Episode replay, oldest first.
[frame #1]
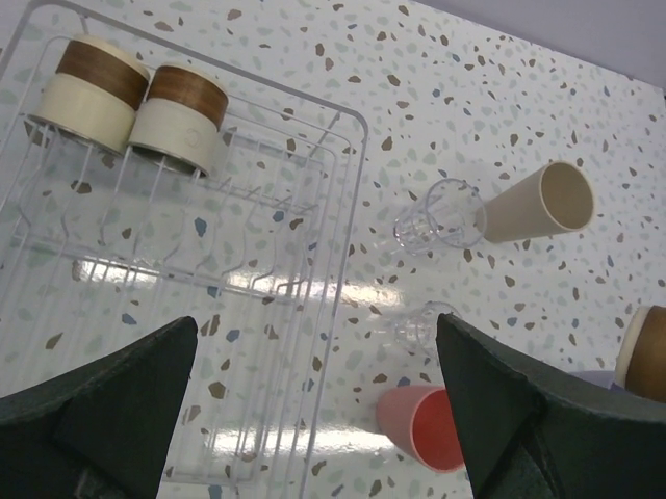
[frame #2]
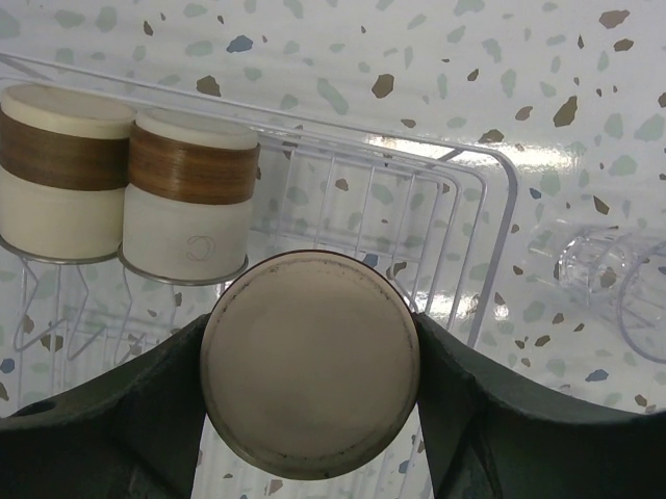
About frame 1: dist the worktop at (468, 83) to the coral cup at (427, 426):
19.7 inches
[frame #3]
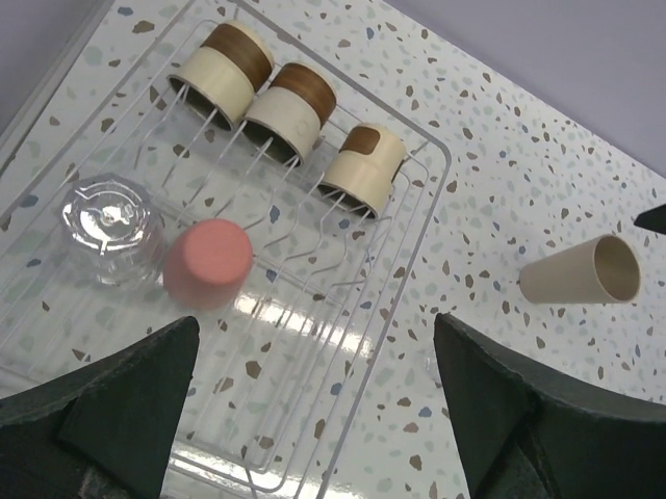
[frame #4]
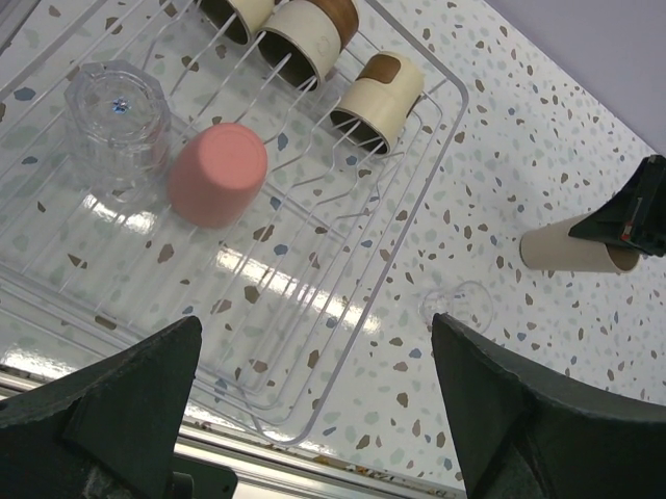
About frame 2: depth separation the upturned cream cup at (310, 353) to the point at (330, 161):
7.9 inches
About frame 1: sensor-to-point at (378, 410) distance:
18.3 inches
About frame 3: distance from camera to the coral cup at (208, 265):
12.0 inches
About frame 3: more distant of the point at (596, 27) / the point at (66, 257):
The point at (596, 27)
